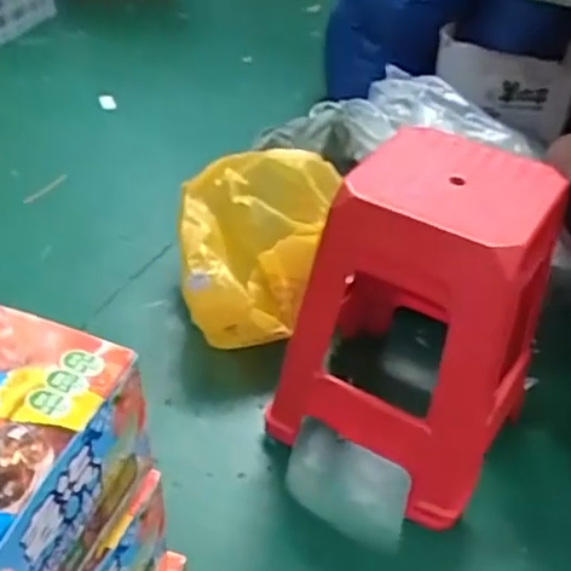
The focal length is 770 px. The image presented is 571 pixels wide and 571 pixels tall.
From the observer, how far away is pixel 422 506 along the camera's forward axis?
3.954ft

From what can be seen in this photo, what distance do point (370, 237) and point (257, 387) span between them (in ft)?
1.875

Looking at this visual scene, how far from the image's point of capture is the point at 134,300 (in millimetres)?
1574

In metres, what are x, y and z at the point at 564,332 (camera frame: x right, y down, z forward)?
(0.583, 0.098, 1.621)

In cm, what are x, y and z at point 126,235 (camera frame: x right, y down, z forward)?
(-37.8, -11.9, 181.4)

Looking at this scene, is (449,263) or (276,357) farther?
(276,357)

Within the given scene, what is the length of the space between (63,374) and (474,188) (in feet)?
2.718

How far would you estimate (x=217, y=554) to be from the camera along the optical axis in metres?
1.233

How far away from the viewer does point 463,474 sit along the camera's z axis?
46.59 inches

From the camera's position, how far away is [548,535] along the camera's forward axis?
1272 millimetres

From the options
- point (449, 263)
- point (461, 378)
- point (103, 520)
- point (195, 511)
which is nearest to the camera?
point (103, 520)

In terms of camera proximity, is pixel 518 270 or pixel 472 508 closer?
pixel 518 270

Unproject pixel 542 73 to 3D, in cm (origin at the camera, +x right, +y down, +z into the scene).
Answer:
(65.2, -53.9, 199.4)

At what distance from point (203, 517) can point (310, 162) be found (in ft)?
2.323

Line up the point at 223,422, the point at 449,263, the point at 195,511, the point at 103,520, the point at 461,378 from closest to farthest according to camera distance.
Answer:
the point at 103,520 → the point at 449,263 → the point at 461,378 → the point at 195,511 → the point at 223,422

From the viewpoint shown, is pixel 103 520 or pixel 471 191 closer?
pixel 103 520

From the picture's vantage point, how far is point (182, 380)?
1406mm

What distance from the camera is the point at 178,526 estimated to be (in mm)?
1235

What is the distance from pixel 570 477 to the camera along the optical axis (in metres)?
1.344

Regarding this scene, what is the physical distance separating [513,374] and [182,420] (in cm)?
57.8

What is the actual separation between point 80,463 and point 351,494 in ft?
3.285

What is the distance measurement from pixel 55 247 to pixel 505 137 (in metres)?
1.118

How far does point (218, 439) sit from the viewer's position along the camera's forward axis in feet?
4.364
